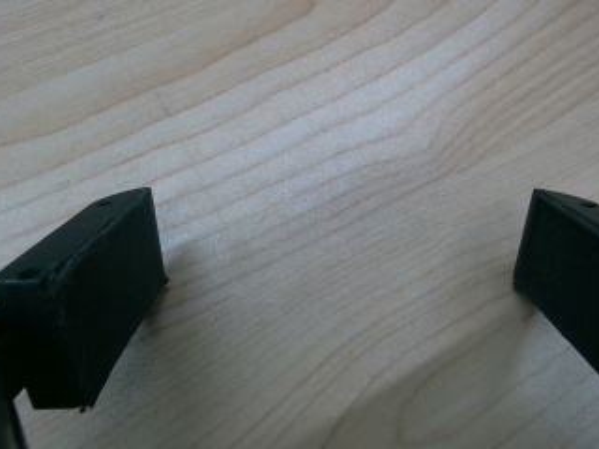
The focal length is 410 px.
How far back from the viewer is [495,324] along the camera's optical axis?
0.099 metres

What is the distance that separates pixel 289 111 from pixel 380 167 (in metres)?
0.032

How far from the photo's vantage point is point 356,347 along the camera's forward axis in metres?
0.097

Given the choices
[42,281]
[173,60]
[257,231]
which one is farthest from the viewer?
[173,60]

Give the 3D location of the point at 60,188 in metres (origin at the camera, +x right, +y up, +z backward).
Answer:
(-0.065, 0.010, -0.113)

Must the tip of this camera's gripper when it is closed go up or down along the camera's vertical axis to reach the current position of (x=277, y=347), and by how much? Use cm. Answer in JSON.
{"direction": "down", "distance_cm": 3.4}

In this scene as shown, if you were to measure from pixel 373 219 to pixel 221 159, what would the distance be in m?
0.046

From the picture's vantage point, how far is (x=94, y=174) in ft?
0.376

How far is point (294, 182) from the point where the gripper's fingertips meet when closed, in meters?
0.014

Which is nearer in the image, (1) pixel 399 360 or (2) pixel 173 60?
(1) pixel 399 360

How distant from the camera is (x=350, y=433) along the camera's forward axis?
0.297 feet

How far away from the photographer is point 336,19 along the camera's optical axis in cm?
13.5

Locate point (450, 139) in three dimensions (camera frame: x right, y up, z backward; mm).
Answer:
(45, 25, -119)

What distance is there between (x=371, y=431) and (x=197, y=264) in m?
0.058

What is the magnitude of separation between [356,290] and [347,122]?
0.051 m

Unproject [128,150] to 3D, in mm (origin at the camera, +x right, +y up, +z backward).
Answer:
(-49, 21, -117)

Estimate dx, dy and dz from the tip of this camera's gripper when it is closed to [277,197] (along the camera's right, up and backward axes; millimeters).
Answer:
(-15, 3, -5)

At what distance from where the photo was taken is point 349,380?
3.73 inches

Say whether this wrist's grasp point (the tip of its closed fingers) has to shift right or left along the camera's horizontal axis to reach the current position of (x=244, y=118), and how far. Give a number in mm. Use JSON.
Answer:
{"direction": "left", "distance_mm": 25}

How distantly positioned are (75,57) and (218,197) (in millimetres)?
68

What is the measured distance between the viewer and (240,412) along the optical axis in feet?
0.303

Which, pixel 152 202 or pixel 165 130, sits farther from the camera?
pixel 165 130

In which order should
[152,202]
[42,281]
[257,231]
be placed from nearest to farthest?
[42,281] → [152,202] → [257,231]

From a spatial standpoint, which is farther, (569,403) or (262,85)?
(262,85)

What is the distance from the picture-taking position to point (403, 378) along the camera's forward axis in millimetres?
95

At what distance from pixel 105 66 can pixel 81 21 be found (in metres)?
0.022

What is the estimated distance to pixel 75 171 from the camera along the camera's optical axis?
0.115m
